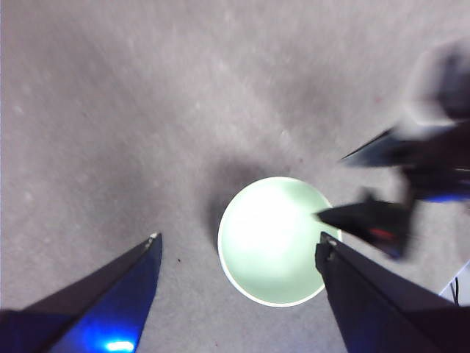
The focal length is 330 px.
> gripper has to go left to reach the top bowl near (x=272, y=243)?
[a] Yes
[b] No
[b]
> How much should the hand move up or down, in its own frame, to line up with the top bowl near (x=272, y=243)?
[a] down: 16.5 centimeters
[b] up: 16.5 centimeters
[a]
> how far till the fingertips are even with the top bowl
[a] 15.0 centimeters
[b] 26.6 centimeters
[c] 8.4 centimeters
[b]
